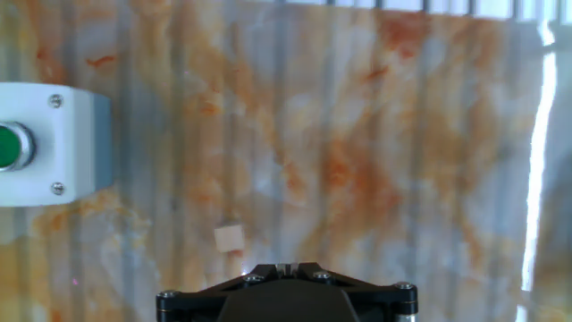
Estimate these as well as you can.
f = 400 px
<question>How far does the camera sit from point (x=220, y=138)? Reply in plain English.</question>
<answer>The camera depth at point (x=220, y=138) is 0.347 meters.</answer>
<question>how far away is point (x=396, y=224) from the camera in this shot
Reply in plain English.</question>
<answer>The estimated depth of point (x=396, y=224) from the camera is 0.374 meters.</answer>
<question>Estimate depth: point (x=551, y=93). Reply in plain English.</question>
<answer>Point (x=551, y=93) appears at a camera distance of 0.373 meters.</answer>
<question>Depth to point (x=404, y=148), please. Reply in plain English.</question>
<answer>The camera depth at point (x=404, y=148) is 0.365 meters.</answer>
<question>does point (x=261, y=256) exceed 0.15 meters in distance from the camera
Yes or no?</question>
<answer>Yes</answer>
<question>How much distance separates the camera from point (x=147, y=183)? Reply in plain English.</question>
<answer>Point (x=147, y=183) has a depth from the camera of 0.346 meters.</answer>
